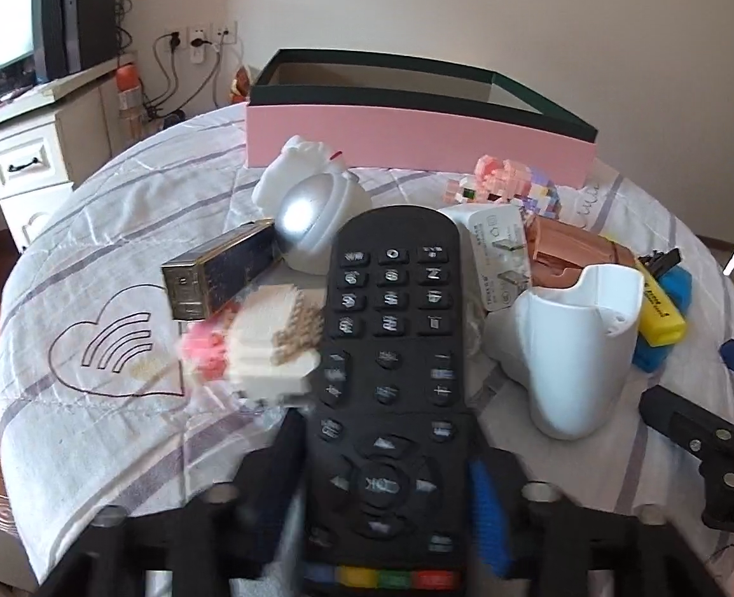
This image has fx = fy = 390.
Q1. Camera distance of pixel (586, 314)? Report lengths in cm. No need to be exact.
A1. Roughly 10 cm

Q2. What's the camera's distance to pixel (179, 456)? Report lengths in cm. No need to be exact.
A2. Roughly 11 cm

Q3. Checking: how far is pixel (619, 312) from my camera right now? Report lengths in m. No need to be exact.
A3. Roughly 0.12 m

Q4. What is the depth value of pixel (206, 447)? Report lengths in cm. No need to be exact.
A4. Roughly 11 cm

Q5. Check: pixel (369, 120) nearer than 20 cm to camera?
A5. Nope

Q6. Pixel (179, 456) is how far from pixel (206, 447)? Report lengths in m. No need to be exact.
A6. Roughly 0.01 m

